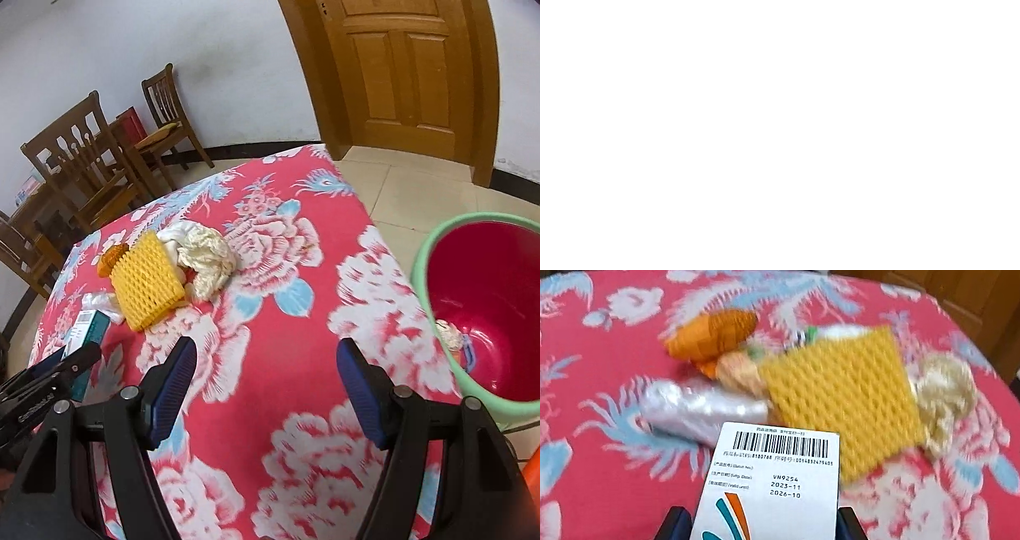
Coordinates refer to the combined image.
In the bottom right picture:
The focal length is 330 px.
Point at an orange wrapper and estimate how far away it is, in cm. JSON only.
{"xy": [713, 334], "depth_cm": 19.8}
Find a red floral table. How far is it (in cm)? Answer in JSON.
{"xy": [559, 385], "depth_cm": 20.8}
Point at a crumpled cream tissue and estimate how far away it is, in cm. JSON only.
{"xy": [945, 395], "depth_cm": 19.2}
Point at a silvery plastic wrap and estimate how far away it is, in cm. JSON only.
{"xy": [698, 409], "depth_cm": 17.2}
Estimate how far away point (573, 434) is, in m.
0.184
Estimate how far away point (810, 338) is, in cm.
24.3
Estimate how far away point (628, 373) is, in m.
0.225
